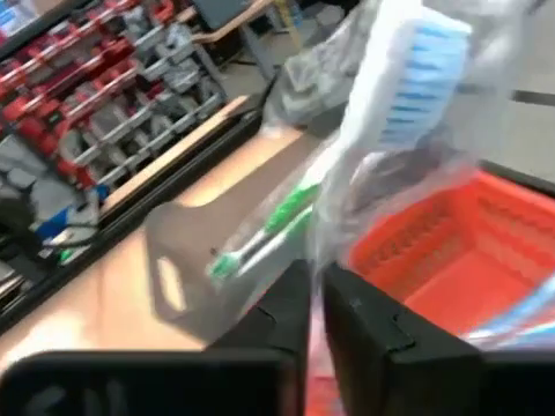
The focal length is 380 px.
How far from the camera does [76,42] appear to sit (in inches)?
69.16

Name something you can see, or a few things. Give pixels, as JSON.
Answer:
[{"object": "clear-wrapped blue toothbrush", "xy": [405, 86]}]

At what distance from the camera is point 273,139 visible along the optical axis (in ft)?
1.544

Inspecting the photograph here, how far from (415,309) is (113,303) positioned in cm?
30.5

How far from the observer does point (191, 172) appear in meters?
0.495

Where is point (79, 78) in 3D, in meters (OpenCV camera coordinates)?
(-0.983, -0.644, 1.841)

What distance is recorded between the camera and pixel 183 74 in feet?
6.294

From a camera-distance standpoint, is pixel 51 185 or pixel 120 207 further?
pixel 51 185

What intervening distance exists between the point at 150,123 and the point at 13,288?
159.8cm

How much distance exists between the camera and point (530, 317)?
0.437 feet

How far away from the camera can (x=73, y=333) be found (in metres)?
0.383

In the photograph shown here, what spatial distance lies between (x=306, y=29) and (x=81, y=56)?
2.030m

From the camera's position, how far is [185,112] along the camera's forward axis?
2.021m

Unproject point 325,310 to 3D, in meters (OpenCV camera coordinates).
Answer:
(0.012, 0.026, 0.097)

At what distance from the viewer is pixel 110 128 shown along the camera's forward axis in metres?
1.940

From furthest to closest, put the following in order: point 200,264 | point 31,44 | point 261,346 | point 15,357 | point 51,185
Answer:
point 51,185 → point 31,44 → point 15,357 → point 200,264 → point 261,346

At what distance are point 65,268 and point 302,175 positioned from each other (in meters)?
0.361

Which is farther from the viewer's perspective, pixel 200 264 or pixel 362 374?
pixel 200 264
